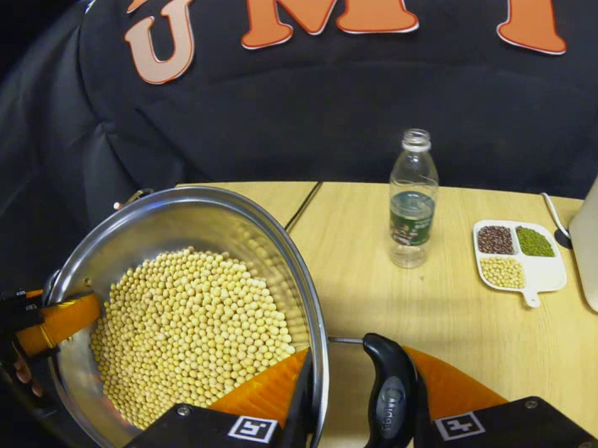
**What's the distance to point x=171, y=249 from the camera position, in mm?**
260 millimetres

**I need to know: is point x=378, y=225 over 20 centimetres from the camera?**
Yes

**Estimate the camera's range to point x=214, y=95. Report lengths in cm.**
56.4 centimetres

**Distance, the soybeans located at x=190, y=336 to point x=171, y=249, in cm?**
10.4 centimetres

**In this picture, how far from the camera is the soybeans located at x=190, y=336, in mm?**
203 millimetres

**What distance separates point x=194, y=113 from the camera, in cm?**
62.4 centimetres

